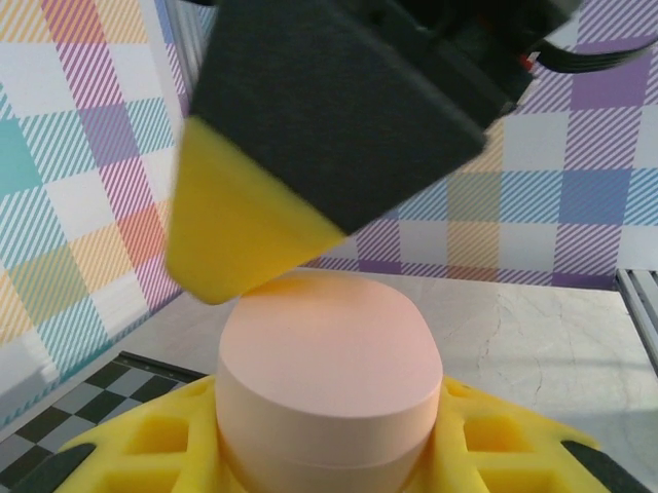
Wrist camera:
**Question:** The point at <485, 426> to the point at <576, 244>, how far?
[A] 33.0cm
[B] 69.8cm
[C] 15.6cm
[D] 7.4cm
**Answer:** [B]

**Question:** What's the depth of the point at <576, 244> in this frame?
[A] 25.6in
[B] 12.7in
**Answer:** [A]

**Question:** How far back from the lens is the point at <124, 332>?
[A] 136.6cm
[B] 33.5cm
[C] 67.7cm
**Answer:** [C]

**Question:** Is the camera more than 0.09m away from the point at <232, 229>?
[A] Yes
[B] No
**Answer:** [B]

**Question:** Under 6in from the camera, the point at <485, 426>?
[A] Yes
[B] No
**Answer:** [A]

